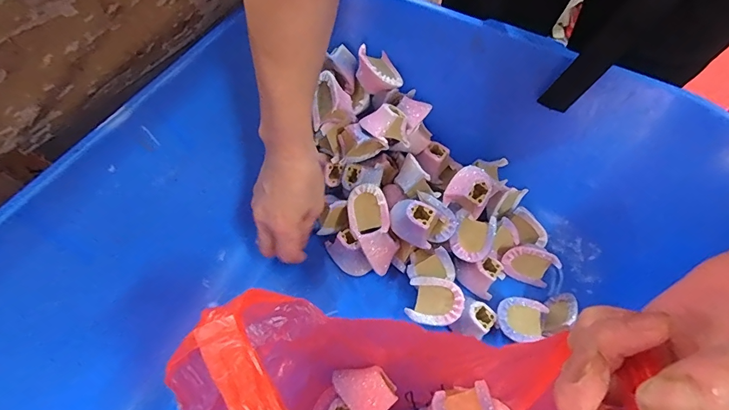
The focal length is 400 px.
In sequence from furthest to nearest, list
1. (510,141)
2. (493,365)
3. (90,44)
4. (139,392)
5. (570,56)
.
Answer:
(510,141) → (570,56) → (139,392) → (90,44) → (493,365)

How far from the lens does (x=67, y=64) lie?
0.29m

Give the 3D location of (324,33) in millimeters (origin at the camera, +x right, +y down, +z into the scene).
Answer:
(-32, -137, 320)

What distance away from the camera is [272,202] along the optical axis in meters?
0.37

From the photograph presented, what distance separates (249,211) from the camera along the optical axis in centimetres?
43.0

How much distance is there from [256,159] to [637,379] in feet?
1.24

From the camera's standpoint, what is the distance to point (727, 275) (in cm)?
15.8

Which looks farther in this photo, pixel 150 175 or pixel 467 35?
pixel 467 35

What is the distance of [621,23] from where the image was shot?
326mm

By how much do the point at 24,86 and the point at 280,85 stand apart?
173 mm

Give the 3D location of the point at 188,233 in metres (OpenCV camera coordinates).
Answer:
(-0.166, 0.027, 0.375)

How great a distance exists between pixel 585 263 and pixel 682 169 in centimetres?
13.2

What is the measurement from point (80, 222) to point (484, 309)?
35.0 centimetres

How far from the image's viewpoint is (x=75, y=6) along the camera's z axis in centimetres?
28.7

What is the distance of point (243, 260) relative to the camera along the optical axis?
0.42 meters

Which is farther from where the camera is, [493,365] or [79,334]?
[79,334]

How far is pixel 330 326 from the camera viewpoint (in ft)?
0.88

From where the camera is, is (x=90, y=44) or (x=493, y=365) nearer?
(x=493, y=365)

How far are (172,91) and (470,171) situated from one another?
0.29m

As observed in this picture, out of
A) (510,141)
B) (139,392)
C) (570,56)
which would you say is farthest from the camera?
(510,141)

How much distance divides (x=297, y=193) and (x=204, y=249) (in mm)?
115

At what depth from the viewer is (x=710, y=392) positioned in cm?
10.3

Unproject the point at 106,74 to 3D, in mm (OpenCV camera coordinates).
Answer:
(-206, -104, 322)
